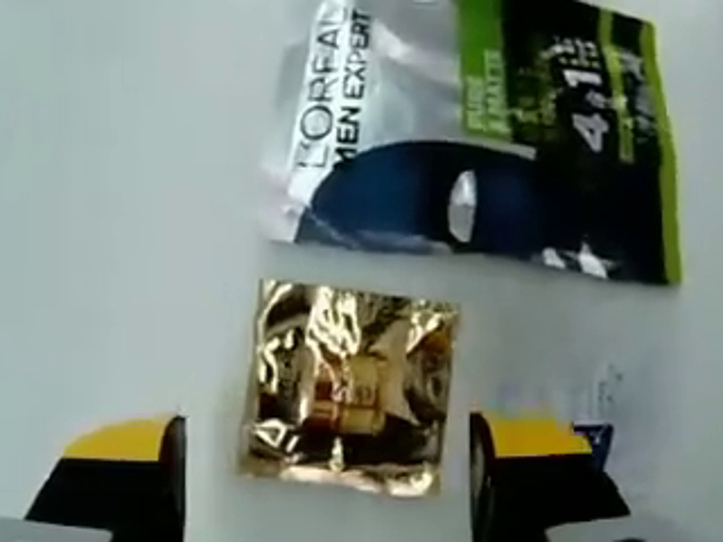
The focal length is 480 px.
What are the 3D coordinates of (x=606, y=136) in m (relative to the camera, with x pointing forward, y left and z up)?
(0.160, -0.094, 0.048)

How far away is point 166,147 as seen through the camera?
15.3cm

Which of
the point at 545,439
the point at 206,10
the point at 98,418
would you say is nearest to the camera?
the point at 545,439

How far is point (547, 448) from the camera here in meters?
0.093

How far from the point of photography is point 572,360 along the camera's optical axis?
15.2 centimetres

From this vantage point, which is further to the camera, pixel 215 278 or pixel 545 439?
pixel 215 278

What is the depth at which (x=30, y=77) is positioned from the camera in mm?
154

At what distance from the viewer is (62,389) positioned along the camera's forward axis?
140 millimetres

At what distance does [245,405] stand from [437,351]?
0.063m

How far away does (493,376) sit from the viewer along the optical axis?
5.91 inches

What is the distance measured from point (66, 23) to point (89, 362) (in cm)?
14.4

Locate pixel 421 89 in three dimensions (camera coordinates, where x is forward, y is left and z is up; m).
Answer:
(0.157, -0.022, 0.063)

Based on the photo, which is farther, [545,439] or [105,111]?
[105,111]

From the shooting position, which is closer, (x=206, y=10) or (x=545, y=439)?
(x=545, y=439)

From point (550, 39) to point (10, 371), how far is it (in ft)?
0.800

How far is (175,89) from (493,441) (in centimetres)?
15.3

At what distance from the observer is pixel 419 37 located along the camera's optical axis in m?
0.160

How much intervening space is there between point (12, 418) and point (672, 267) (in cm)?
25.4

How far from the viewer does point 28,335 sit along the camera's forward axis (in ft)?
0.463

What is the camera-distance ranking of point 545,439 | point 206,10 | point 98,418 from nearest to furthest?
point 545,439 → point 98,418 → point 206,10

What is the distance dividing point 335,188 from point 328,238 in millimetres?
16

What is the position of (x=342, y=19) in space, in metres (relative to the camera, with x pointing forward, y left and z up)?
(0.162, 0.006, 0.094)

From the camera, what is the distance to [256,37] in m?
0.160
